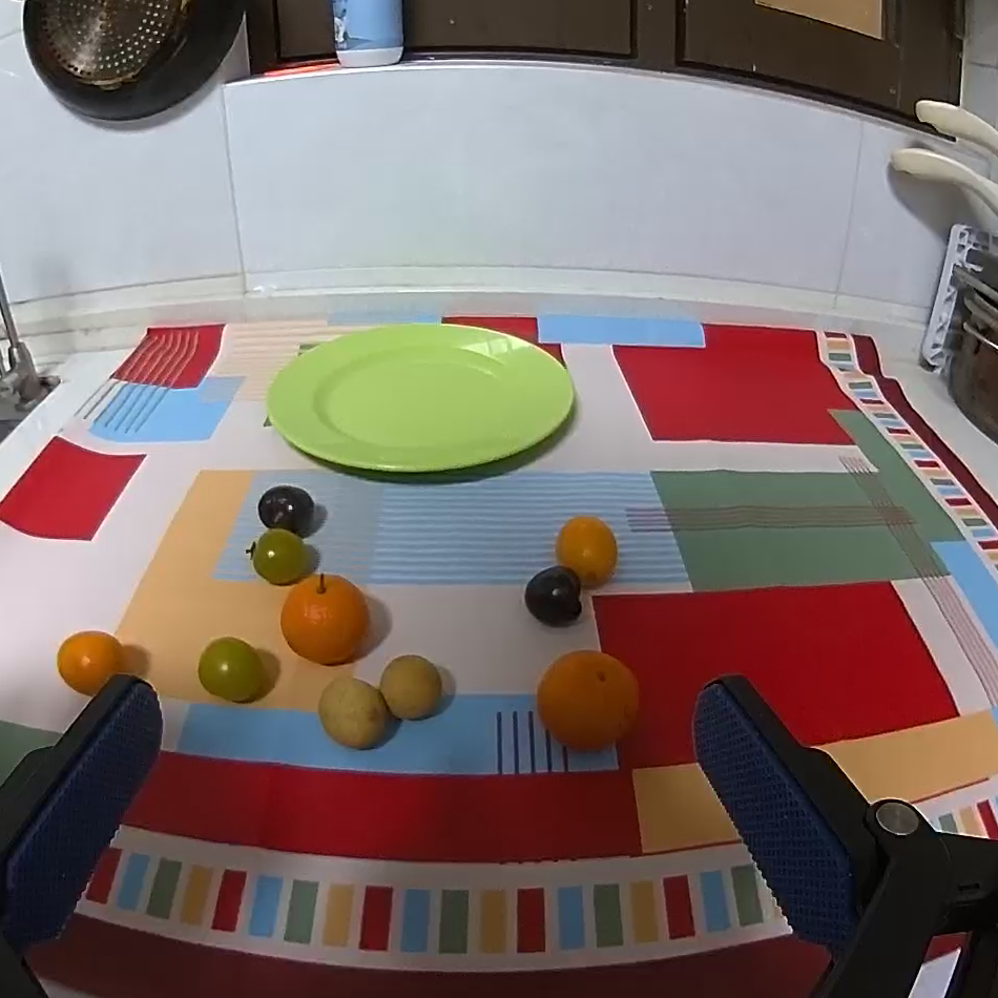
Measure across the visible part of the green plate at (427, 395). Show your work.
Real span ≈ 21.5 cm
Edge pixels: (267, 398), (573, 398)
Span in pixels = 573 − 267 = 306 px
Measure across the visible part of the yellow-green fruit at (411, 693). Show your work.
Real span ≈ 2.6 cm
Edge pixels: (411, 655), (411, 719)
Span in pixels = 719 − 655 = 64 px
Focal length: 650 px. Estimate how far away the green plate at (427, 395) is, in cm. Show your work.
Depth = focal length × real span ÷ span in pixels = 650 × 21.5 ÷ 306 = 45.7 cm
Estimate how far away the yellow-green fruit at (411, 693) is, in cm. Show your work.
Depth = focal length × real span ÷ span in pixels = 650 × 2.6 ÷ 64 = 26.4 cm
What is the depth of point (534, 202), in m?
0.517
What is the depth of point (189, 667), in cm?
27.8
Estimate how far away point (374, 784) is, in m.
0.231
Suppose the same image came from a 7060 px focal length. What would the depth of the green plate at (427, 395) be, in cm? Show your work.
Depth = focal length × real span ÷ span in pixels = 7060 × 21.5 ÷ 306 = 496.0 cm
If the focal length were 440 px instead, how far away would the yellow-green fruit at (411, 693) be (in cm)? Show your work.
Depth = focal length × real span ÷ span in pixels = 440 × 2.6 ÷ 64 = 17.9 cm
